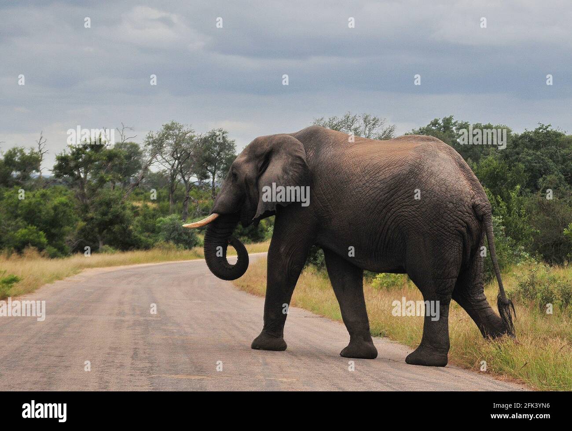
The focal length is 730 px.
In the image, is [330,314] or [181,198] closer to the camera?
[330,314]

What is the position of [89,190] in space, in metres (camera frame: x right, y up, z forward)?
(-12.83, 1.61, 47.91)

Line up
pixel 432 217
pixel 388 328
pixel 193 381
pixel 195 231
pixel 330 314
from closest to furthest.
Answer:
1. pixel 193 381
2. pixel 432 217
3. pixel 388 328
4. pixel 330 314
5. pixel 195 231

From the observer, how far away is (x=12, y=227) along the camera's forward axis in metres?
34.2

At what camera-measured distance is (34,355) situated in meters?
9.26

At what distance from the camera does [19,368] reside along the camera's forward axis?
320 inches

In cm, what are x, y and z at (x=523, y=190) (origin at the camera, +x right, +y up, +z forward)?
(1212, 126, 3738)

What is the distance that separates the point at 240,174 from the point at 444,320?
380 centimetres

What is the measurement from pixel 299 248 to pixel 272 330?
1.33 m

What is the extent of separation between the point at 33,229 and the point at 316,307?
21.3 meters

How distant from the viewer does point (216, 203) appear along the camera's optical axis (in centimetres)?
1146

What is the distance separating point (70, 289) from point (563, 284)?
13.8 meters

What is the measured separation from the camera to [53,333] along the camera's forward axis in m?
11.7

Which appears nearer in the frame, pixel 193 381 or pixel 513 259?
pixel 193 381

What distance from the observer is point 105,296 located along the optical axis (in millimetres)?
19844

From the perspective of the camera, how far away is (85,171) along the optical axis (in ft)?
161

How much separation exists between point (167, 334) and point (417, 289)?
7.67 metres

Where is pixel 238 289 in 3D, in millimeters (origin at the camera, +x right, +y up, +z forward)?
(-1657, -2550, 25453)

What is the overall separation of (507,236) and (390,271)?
15.4 metres

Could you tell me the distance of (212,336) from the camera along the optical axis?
12.2 metres

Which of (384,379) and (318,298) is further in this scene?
(318,298)

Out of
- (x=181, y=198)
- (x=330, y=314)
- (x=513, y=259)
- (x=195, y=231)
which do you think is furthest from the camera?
(x=181, y=198)

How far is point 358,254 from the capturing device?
10.1 metres
